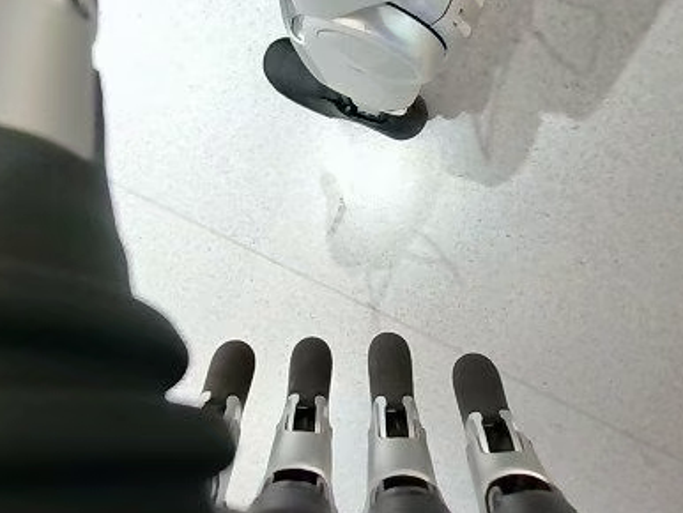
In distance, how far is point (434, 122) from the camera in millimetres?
641

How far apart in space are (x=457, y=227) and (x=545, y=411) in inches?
11.64

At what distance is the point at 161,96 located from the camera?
2.159ft

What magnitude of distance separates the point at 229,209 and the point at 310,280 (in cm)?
14.4

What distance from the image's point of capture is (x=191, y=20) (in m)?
0.630

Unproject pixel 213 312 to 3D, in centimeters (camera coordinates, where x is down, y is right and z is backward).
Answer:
(8.0, -18.4, -73.2)

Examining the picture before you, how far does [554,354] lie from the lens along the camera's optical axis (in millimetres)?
713

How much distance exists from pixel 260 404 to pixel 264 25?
0.510 m

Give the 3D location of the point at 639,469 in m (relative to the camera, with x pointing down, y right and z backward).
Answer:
(0.309, 0.429, -0.754)

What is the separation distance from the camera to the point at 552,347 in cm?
71.0

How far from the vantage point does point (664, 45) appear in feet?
1.984

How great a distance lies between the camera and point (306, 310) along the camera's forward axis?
28.29 inches

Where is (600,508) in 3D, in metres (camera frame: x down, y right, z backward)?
(0.376, 0.385, -0.772)

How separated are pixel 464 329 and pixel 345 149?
0.289 metres

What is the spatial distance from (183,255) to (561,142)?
0.504 meters

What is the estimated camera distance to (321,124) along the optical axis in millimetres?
654

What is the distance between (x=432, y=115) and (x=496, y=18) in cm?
12.1

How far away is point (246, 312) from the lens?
2.387ft
